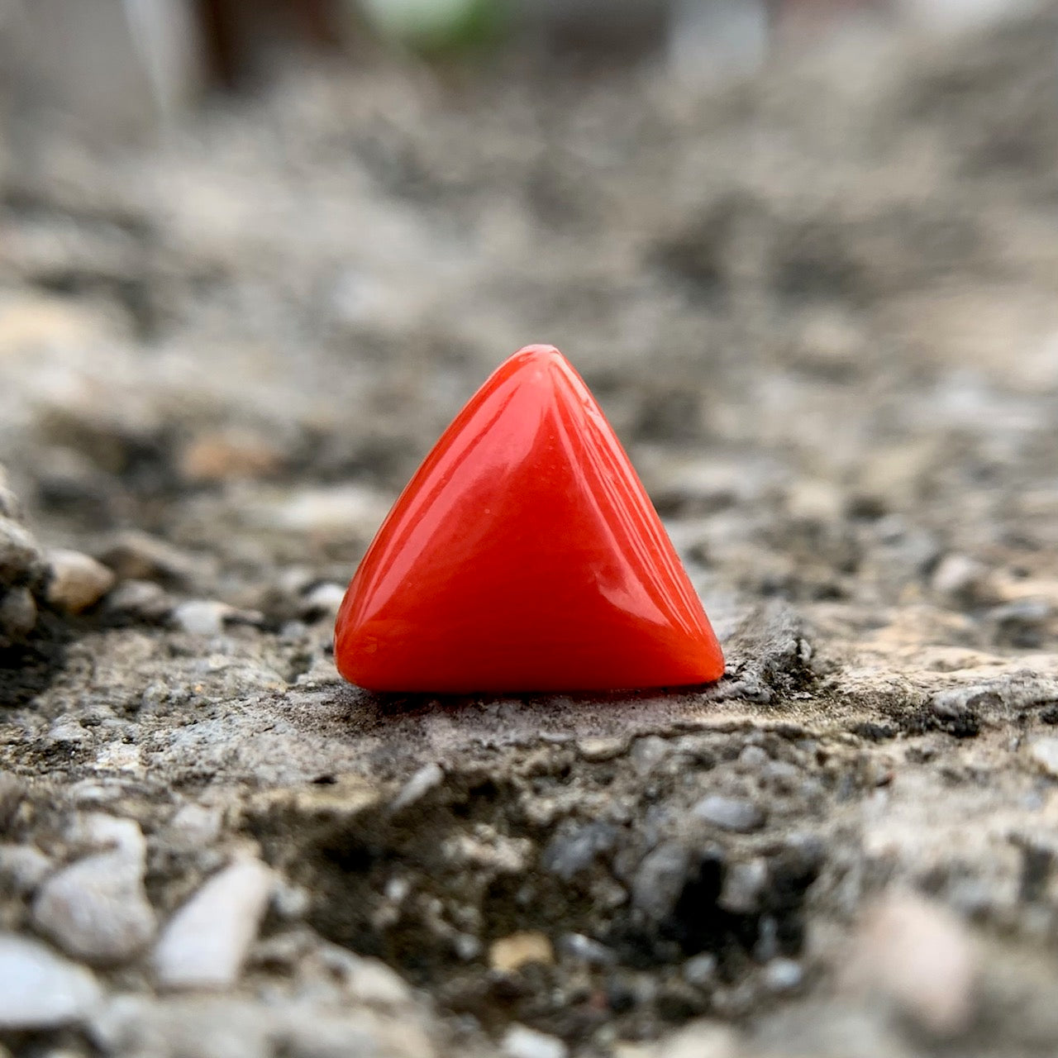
(1) gripper aperture needed for the triangular red stone in inches?
Solution: 0.4 in
